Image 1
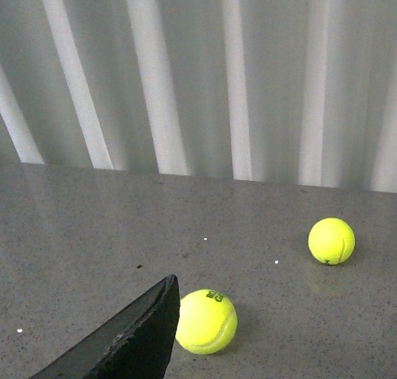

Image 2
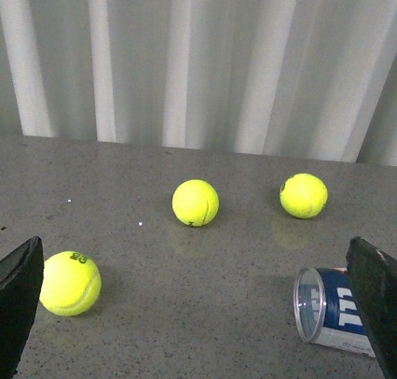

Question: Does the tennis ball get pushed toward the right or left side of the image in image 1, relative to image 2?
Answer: right

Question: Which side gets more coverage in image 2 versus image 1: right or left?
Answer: right

